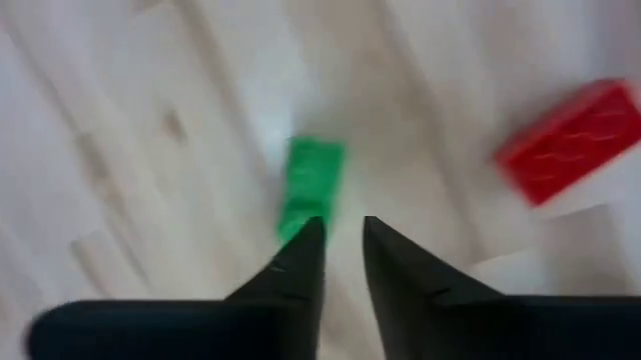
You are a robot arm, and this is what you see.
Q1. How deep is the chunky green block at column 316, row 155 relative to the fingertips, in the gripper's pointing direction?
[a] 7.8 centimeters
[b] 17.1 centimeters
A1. a

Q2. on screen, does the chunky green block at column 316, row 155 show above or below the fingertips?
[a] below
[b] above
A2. b

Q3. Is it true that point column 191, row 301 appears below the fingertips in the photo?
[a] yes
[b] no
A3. a

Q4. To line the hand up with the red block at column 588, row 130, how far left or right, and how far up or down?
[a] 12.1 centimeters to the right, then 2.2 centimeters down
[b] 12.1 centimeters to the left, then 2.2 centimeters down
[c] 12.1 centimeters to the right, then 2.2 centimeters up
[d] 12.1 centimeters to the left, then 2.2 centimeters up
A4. c

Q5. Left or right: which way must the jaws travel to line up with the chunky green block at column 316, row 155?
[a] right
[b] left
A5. b

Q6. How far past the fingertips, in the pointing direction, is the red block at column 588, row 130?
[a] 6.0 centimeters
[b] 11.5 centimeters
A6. a

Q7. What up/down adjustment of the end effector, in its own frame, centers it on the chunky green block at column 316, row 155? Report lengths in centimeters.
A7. 0.4 centimeters up

